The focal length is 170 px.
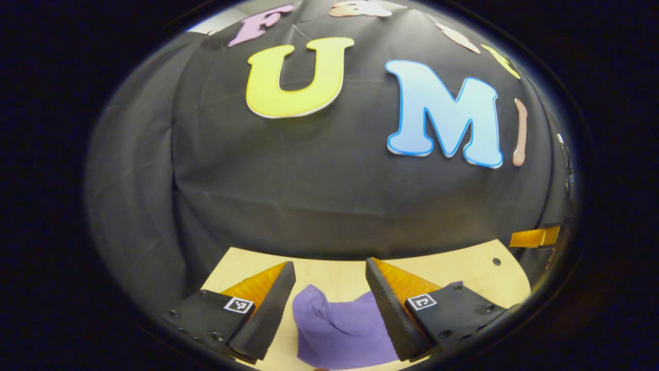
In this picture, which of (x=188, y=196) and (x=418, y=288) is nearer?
(x=418, y=288)

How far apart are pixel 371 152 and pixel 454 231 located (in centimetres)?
44.2

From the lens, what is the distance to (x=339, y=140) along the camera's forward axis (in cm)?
42.9

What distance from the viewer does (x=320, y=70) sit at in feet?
1.24

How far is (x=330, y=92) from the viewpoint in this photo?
395mm

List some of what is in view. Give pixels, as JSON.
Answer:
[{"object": "table", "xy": [479, 268]}, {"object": "purple garment", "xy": [337, 330]}]

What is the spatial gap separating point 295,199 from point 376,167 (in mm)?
262

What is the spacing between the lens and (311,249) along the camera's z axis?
1.764 ft

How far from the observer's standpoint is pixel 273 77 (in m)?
0.40

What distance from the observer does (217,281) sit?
34.0 centimetres

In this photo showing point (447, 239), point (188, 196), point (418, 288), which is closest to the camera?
point (418, 288)

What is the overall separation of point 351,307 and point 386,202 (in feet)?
1.11

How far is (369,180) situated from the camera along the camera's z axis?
0.44 m

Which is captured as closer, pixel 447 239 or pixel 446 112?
pixel 446 112

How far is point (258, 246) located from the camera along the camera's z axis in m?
0.59

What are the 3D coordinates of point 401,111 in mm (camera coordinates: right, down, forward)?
(188, -234, 361)

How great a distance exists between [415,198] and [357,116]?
310mm

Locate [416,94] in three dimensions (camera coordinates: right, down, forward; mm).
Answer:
(239, -296, 335)
